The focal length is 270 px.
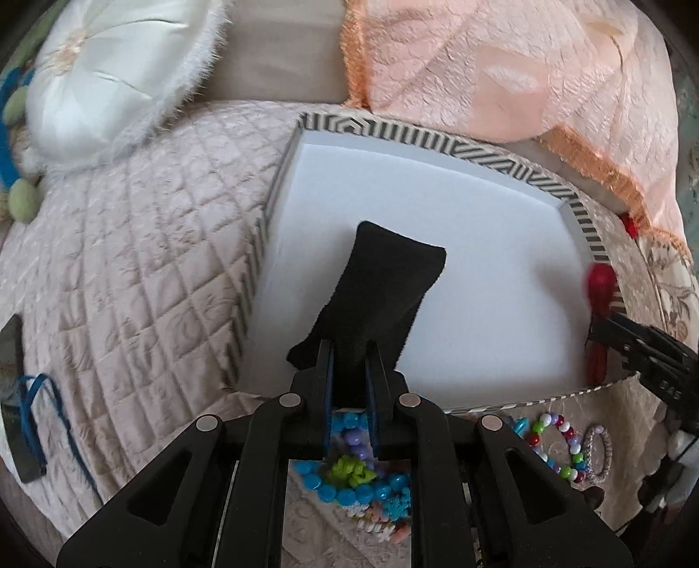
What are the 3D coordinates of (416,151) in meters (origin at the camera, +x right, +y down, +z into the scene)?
(0.068, -0.130, 0.230)

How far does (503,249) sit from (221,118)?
349mm

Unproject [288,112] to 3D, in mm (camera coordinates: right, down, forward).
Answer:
(-73, -221, 287)

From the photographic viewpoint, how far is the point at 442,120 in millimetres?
286

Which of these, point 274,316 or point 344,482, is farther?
point 274,316

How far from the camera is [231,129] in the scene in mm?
249

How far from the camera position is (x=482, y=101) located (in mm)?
254

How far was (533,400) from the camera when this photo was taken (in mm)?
146

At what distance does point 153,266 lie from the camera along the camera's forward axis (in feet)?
0.529

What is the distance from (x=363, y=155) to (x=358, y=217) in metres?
0.080

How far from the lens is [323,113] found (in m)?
0.203

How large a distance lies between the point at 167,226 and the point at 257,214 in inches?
3.04

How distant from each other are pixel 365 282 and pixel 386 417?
74 mm

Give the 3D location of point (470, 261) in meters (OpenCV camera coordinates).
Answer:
(0.095, -0.019, 0.190)

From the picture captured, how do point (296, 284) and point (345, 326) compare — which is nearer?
point (345, 326)

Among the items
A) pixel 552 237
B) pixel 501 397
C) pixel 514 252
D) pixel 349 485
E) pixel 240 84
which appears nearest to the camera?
pixel 349 485

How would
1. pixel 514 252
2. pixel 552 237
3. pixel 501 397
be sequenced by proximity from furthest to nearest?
pixel 552 237 > pixel 514 252 > pixel 501 397

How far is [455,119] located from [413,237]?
0.224 m

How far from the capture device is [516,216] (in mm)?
228

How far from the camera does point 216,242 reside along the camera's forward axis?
0.179m

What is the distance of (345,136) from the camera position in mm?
223

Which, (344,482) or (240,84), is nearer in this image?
(344,482)

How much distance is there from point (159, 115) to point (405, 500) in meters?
0.387
